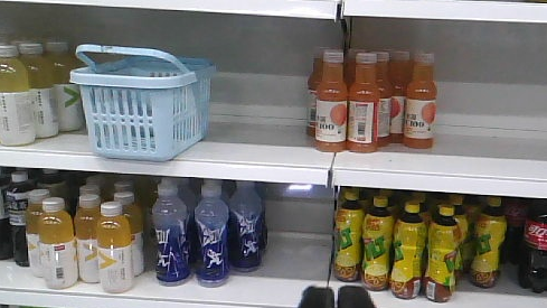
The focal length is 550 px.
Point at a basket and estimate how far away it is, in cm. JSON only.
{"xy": [144, 100], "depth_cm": 95.6}
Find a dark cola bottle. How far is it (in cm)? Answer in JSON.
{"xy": [545, 223], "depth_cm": 116.2}
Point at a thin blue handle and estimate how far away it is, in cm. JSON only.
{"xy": [87, 48], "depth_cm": 94.1}
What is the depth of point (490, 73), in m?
1.286
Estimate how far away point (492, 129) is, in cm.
131.9
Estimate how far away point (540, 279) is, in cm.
119.7
